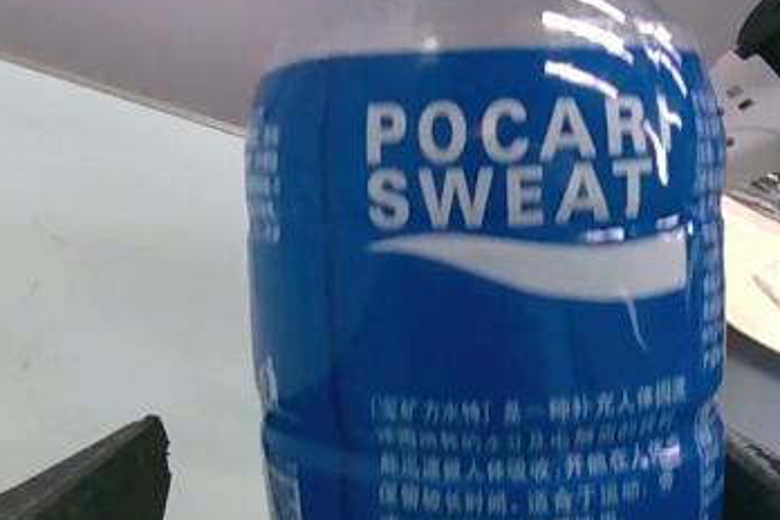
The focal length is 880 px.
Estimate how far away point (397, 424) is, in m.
0.101
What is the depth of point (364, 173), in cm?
9.6
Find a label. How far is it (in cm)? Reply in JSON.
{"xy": [489, 265], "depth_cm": 9.5}
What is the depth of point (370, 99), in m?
0.095
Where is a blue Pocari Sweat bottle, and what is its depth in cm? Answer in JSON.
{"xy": [489, 142], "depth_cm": 9.2}
